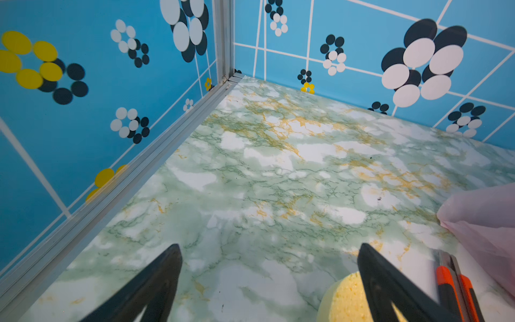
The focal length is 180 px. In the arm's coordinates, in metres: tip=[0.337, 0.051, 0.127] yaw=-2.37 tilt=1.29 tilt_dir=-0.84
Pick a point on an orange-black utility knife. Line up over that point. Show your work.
Orange-black utility knife: at (451, 290)
Going straight down, the gripper lands at: (251, 301)
Offset right in the picture: about 0.207 m
Offset up in the picture: about 0.008 m
Picture right, in the arm's axes = (cos(yaw), sin(yaw)) = (cos(-2.37), sin(-2.37)) = (-0.717, -0.697)
Picture up, in the arm's axes = (-sin(yaw), cos(yaw)) = (0.697, -0.717)
Move = offset right * picture right + offset up * picture up = 0.207 * (-0.717, -0.697) + 0.008 * (0.697, -0.717) = (-0.143, -0.150) m
New position = tip + move = (0.337, 0.051) + (-0.143, -0.150) = (0.194, -0.099) m
Length of the move = sqrt((-0.143)^2 + (-0.150)^2) = 0.207 m
Already lined up (within 0.02 m)? 0.207 >= 0.02, so no
